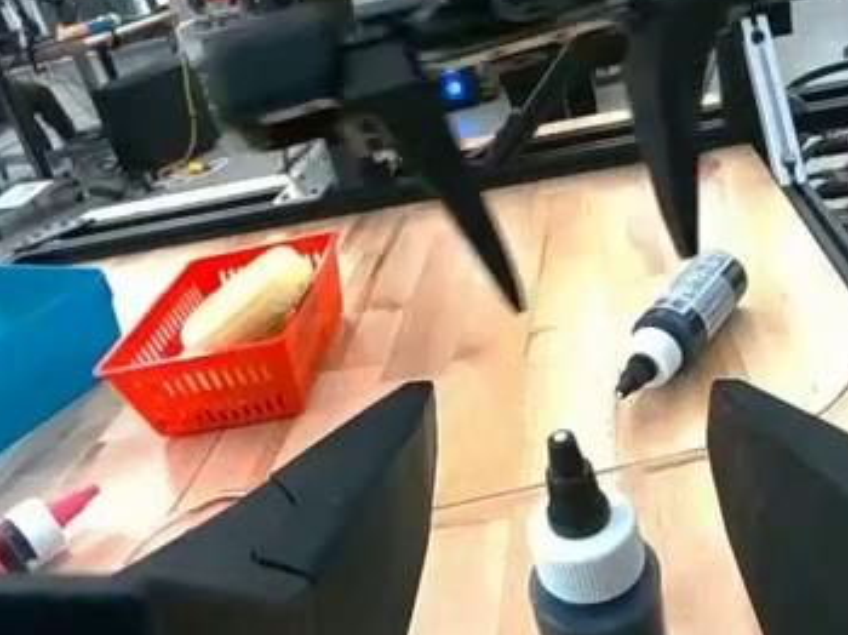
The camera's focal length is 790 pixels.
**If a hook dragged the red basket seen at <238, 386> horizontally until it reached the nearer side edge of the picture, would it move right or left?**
left

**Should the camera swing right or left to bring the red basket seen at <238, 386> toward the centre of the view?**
left

